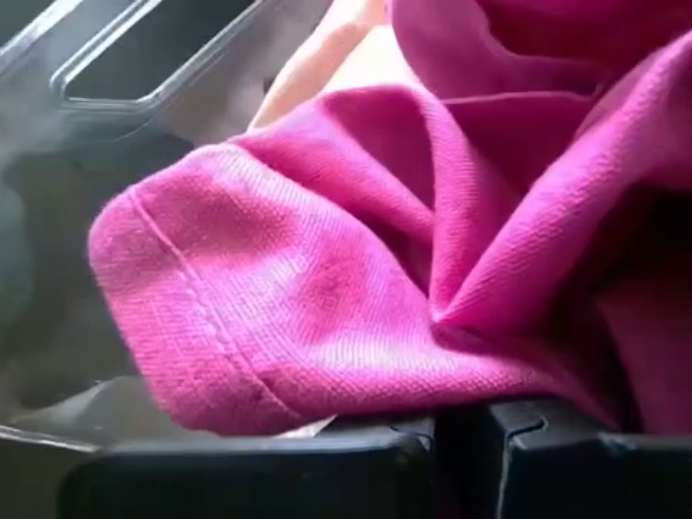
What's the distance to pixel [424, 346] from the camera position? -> about 0.078 m
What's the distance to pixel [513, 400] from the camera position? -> about 0.066 m
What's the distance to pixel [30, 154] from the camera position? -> about 0.179 m
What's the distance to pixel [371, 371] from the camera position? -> about 0.072 m
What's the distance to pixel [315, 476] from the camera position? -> about 0.036 m
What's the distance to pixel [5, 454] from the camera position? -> about 0.175 m
